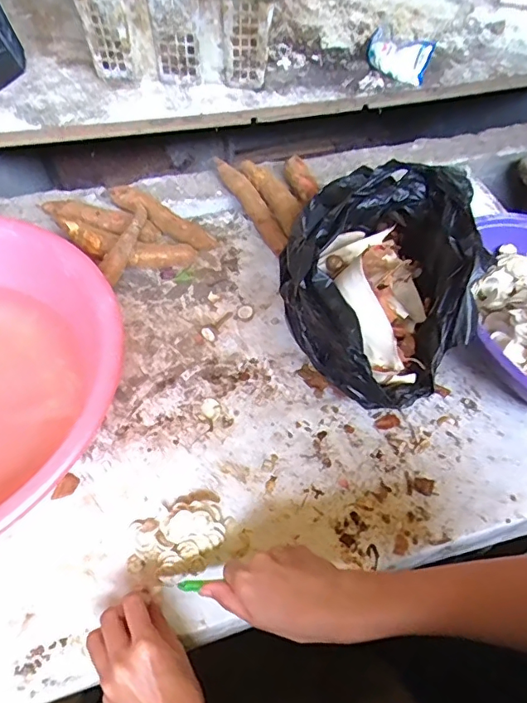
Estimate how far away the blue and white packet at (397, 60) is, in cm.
94.0
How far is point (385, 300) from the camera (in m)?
0.531
